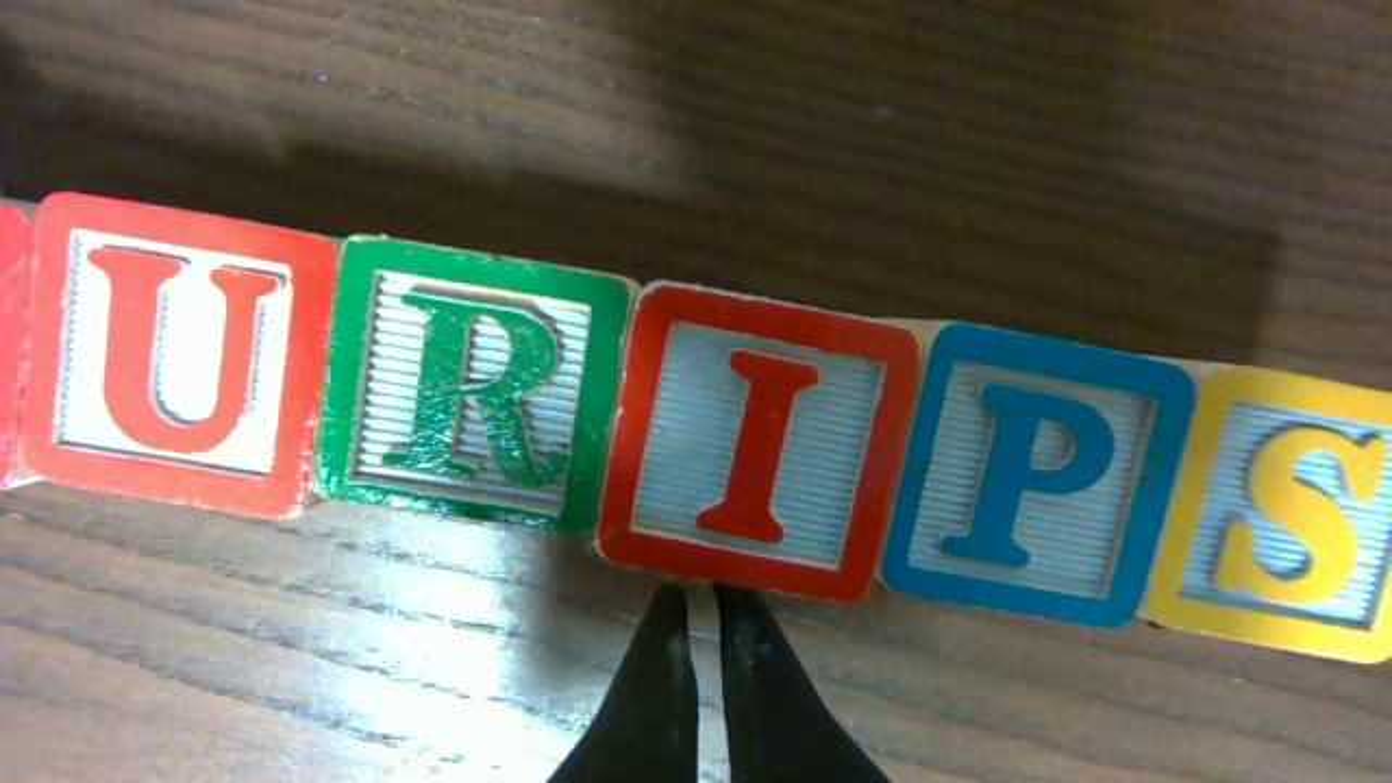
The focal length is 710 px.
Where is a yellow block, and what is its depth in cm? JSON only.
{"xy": [1269, 577], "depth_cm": 7.7}
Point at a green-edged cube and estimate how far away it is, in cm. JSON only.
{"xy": [475, 346], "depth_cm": 7.2}
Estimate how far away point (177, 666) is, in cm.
10.7
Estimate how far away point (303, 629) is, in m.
0.106
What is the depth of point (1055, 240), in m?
0.102
